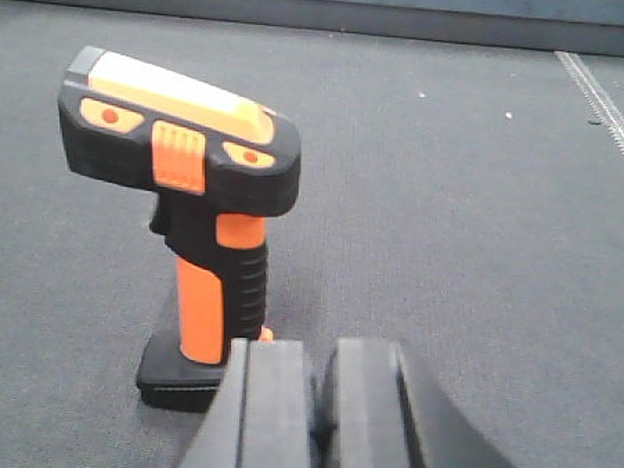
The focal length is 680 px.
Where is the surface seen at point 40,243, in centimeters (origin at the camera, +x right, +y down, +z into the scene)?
(-19.2, 0.6, 48.8)

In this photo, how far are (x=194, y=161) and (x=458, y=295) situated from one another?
0.815 ft

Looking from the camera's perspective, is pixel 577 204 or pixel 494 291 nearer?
pixel 494 291

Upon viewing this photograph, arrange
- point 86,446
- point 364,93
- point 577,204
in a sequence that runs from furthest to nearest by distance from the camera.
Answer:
point 364,93, point 577,204, point 86,446

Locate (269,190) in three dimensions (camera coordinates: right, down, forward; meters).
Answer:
(-0.018, -0.018, 0.288)

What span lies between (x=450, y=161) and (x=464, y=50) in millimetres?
303

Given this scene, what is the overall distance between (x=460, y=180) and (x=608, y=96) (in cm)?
28.5

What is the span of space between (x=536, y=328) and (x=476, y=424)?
0.319ft

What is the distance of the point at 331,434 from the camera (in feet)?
0.30

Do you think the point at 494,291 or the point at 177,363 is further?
the point at 494,291

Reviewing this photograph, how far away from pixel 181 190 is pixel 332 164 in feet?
1.08

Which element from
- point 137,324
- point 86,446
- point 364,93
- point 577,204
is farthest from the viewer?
point 364,93

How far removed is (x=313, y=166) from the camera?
601 mm

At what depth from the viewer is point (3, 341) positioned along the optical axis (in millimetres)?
408

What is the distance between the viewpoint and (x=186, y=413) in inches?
14.64

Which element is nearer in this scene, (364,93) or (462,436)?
(462,436)

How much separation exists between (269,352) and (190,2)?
2.829 feet

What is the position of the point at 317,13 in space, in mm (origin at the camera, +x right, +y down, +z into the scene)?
(7, -288, 883)

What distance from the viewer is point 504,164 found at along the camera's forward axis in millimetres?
625

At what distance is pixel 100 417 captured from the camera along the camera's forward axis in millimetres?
367

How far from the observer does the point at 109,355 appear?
40.4 cm

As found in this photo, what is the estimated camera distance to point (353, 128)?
0.67 m

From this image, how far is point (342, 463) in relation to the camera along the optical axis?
87 mm
